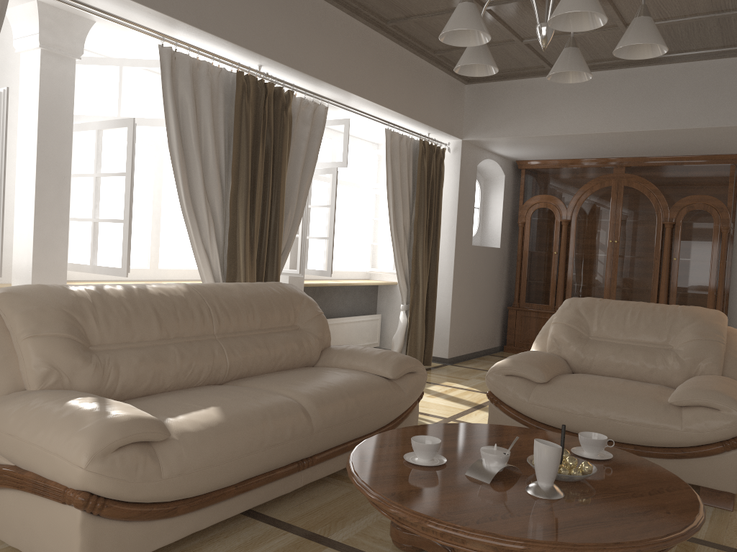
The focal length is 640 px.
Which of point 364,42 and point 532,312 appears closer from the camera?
point 364,42

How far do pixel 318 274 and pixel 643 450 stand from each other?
3012 millimetres

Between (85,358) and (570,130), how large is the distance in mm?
4837

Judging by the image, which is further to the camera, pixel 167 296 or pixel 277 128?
pixel 277 128

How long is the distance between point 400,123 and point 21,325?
4.15 metres

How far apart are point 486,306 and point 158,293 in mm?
4997

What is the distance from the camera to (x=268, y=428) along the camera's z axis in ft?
8.14

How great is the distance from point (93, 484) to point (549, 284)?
6.32m

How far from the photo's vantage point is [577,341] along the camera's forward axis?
12.7 ft

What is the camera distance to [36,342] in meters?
2.31

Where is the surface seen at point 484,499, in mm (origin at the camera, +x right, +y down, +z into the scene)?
(344, 665, 1899)

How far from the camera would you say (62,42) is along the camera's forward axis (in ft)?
11.3

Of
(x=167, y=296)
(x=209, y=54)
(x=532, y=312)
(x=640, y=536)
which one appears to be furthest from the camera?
(x=532, y=312)

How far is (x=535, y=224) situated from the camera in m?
7.54

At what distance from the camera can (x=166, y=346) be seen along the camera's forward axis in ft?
9.10

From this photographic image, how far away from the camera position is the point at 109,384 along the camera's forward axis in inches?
97.1

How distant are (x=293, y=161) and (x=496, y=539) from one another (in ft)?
11.3

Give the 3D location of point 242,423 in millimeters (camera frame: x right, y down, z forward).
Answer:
(-472, 556, 2398)

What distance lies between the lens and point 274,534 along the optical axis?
96.7 inches

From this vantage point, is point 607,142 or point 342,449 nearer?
point 342,449

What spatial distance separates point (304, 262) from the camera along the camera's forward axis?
199 inches

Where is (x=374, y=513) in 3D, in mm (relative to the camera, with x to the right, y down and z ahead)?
(26, 1009, 2707)

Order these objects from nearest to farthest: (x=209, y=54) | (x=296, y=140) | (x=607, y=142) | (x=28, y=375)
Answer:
(x=28, y=375) < (x=209, y=54) < (x=296, y=140) < (x=607, y=142)
